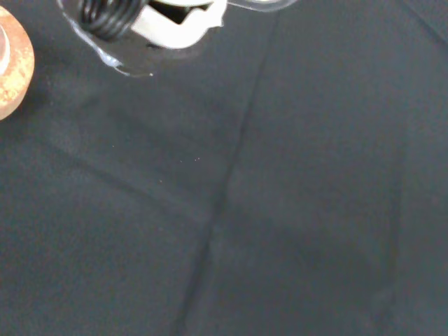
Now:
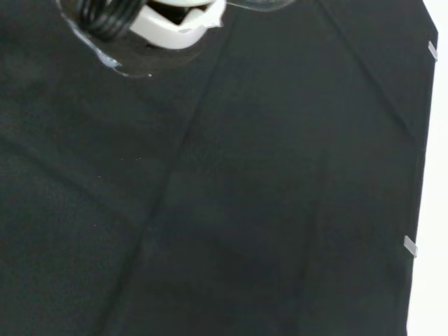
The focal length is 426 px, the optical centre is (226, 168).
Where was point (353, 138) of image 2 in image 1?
[431, 112]
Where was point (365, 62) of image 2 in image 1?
[434, 29]
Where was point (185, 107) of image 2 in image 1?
[238, 103]
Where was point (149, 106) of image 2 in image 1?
[201, 107]
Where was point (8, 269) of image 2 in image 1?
[82, 279]
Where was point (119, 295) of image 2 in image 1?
[193, 297]
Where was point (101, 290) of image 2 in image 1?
[174, 293]
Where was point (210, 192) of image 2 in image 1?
[274, 186]
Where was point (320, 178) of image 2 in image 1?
[398, 159]
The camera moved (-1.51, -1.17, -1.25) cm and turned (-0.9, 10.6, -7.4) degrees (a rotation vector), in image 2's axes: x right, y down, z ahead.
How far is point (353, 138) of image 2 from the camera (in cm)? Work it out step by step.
Match in image 1: (431, 112)
Lens distortion: small
Without the rotation = (431, 112) rotated by (0.9, -10.6, 7.4) degrees = (347, 129)
Disparity in y = 129 - 138 = -9 px, too small to triangulate
Estimated depth ≈ 61.8 cm
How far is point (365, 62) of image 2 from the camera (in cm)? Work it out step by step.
Match in image 1: (434, 29)
Lens distortion: small
Without the rotation = (434, 29) rotated by (0.9, -10.6, 7.4) degrees = (359, 53)
Disparity in y = 53 - 62 = -9 px, too small to triangulate
Estimated depth ≈ 67.4 cm
